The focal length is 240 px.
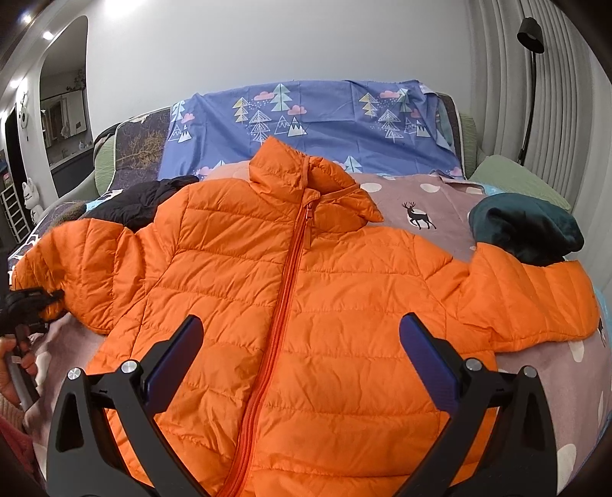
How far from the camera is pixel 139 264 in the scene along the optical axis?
254 millimetres

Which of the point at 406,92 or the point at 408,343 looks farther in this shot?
the point at 406,92

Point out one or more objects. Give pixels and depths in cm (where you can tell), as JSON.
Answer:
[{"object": "blue tree-print cloth", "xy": [306, 126], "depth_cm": 94.8}, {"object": "dark teal garment", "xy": [524, 229]}, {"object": "floor lamp", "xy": [530, 36]}, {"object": "black garment", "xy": [141, 202]}, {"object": "orange puffer jacket", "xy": [306, 298], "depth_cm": 24.8}, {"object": "mauve deer-print sheet", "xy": [420, 202], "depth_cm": 57.6}]

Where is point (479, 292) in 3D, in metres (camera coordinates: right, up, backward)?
(0.176, -0.045, -0.184)

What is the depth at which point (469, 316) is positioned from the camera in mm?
176

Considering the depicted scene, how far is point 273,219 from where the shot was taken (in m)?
0.287

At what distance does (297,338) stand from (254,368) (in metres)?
0.049

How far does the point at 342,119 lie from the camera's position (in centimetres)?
93.0

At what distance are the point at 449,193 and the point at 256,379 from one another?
70.9cm

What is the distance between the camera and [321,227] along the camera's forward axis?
30.3cm

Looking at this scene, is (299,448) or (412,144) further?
(412,144)

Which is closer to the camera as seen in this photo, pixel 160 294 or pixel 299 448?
pixel 299 448

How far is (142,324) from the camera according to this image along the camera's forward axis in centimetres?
21.0

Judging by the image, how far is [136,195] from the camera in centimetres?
36.3

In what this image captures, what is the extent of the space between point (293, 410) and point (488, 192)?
34.20 inches

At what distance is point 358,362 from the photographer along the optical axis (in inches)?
6.97

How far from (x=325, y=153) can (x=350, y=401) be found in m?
0.976

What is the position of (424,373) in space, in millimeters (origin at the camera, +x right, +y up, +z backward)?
(50, -52, -77)
